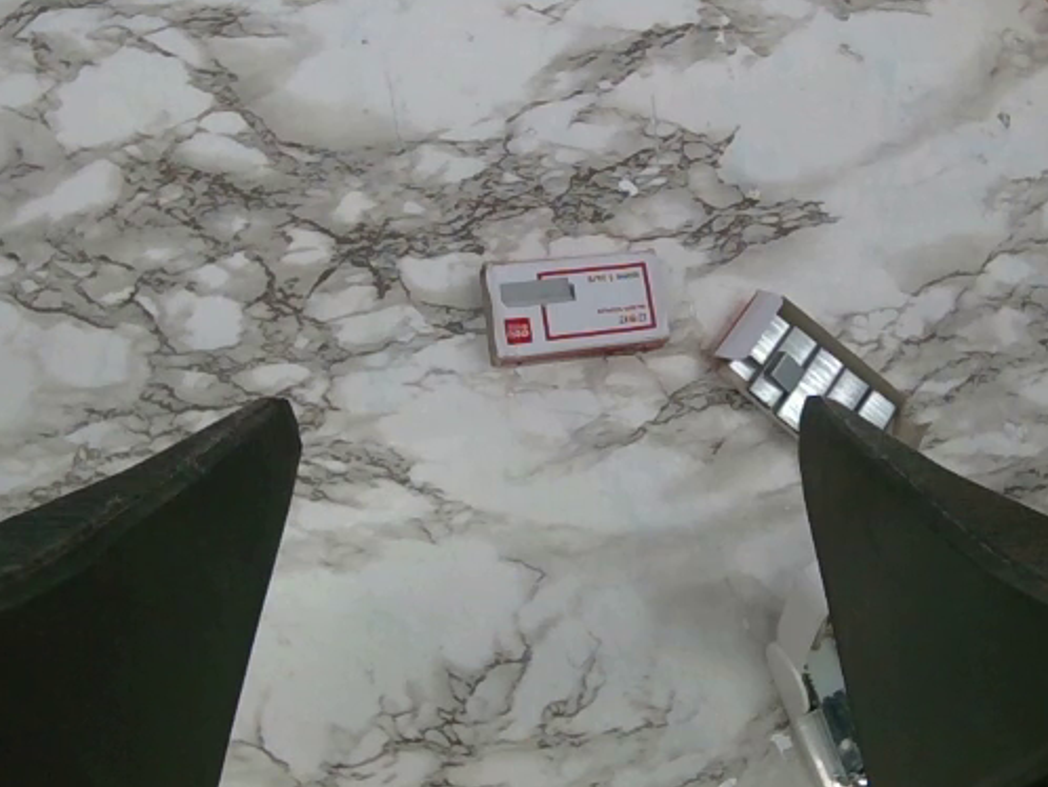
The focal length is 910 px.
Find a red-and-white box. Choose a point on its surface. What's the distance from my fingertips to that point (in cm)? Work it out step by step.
Where the fingertips would meet: at (544, 419), depth: about 14.9 cm
Red-and-white box: at (571, 304), depth: about 34.8 cm
Forward = object depth - fingertip depth = 34.8 - 14.9 = 19.9 cm
Right of the fingertips: about 0.0 cm
Down from the fingertips: about -1.9 cm
Straight-line distance = sqrt(forward^2 + right^2 + down^2) = sqrt(19.9^2 + 0.0^2 + (-1.9)^2) = 20.0 cm
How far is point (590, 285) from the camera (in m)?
0.351
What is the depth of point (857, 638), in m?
0.118
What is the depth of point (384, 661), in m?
0.319
